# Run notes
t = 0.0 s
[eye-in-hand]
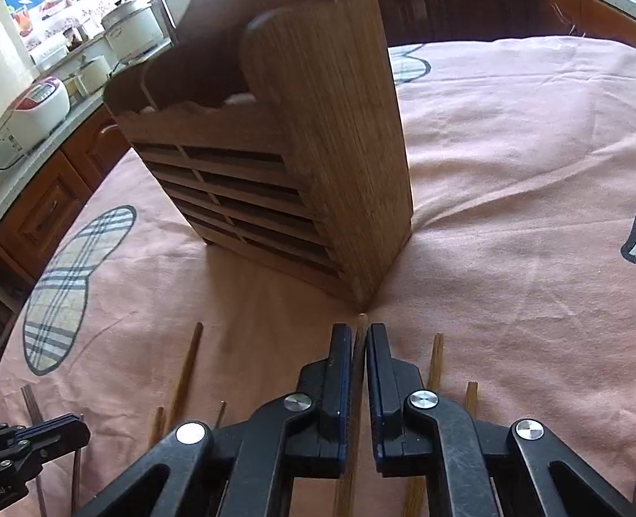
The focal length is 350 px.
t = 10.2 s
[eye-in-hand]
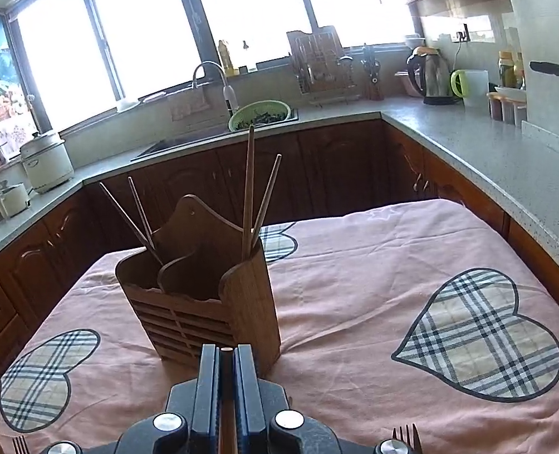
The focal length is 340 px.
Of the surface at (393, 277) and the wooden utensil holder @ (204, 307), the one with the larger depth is the surface at (393, 277).
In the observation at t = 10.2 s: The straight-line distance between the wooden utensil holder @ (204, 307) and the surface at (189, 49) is 2049 mm.
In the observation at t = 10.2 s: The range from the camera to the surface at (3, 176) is 1417 mm.
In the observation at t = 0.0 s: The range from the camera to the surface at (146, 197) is 325 mm.
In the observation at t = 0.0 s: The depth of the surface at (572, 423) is 96 mm.
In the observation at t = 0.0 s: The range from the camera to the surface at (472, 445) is 60 mm.
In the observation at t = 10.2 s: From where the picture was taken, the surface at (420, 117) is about 1096 mm away.
